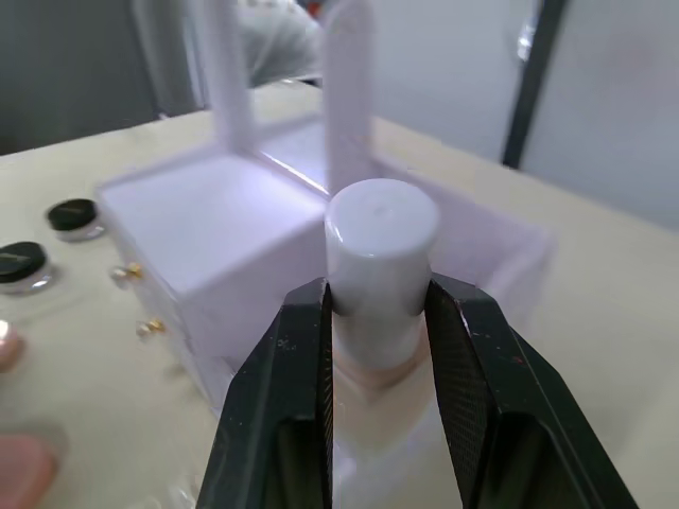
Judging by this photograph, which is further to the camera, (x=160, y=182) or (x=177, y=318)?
(x=160, y=182)

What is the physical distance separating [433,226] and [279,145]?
0.989 feet

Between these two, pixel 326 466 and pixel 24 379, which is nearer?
pixel 326 466

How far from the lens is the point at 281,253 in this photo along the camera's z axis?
0.252m

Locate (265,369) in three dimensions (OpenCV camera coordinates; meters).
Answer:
(-0.012, 0.018, 0.065)

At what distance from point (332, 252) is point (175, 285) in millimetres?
165

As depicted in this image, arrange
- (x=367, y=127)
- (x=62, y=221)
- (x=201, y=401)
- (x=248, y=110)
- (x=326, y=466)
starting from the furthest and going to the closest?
(x=62, y=221) > (x=248, y=110) > (x=201, y=401) > (x=367, y=127) > (x=326, y=466)

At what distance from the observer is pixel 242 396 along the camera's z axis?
6.2 cm

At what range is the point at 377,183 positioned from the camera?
0.096 meters

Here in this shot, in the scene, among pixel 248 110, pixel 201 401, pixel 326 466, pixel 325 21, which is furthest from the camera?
pixel 248 110

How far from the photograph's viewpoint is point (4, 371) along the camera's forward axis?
0.322 metres

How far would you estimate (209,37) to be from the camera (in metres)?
0.309

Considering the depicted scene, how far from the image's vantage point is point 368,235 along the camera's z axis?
83 millimetres

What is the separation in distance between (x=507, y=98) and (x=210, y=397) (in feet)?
2.231

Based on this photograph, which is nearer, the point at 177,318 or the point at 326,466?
the point at 326,466

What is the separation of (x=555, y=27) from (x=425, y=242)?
2.219ft

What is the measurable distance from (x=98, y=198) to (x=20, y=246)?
17.2 centimetres

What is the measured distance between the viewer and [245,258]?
24.0 cm

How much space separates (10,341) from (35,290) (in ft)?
0.259

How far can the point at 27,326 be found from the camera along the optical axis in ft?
1.182

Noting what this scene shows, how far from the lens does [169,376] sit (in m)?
0.319

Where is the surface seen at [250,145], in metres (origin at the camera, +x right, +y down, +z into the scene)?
(-0.079, -0.093, 0.364)

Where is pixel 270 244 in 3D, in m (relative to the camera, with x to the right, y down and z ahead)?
(-0.042, -0.004, 0.247)
